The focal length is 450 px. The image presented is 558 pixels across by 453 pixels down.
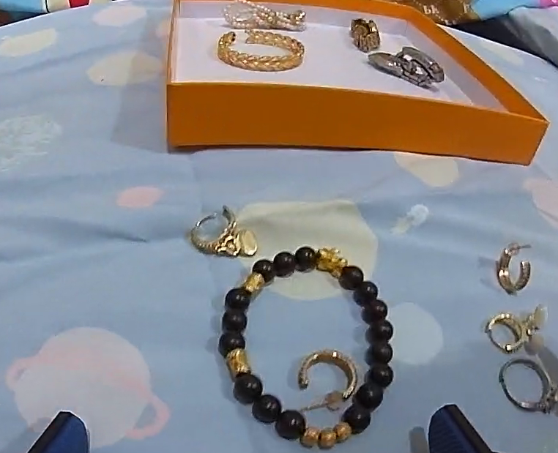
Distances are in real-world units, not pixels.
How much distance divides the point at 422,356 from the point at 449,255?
51 mm

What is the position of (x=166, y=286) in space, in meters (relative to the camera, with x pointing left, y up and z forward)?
(0.038, -0.020, 0.148)

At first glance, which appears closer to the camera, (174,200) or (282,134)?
(174,200)

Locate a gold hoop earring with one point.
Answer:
[328,376]

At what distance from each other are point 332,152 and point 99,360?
14.2 centimetres

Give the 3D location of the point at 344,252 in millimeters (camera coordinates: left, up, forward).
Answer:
(-25, -9, 168)

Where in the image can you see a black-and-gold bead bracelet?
(302, 347)

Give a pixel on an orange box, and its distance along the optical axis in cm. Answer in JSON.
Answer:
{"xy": [350, 124], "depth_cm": 20.7}

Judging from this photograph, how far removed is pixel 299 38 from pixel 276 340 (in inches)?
10.53

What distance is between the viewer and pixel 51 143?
20.1 cm

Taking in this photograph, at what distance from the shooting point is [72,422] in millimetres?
97

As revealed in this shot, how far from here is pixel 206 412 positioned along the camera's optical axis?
118 mm

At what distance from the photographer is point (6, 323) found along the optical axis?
12.8 cm

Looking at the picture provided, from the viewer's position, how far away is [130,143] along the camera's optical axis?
0.205 metres

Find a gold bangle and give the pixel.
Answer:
(258,50)

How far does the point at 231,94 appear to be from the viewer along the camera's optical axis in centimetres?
18.7

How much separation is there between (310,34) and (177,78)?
14.0cm

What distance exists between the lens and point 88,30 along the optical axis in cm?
31.4

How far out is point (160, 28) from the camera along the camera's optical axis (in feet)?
1.040

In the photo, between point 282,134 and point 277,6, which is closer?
point 282,134

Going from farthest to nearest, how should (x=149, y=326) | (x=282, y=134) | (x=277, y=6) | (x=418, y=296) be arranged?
(x=277, y=6) → (x=282, y=134) → (x=418, y=296) → (x=149, y=326)
